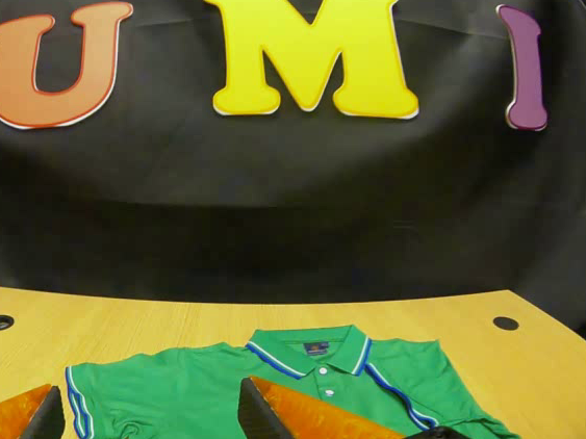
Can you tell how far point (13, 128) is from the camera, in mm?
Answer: 389
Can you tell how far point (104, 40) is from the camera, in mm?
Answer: 396
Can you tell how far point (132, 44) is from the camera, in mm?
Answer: 411
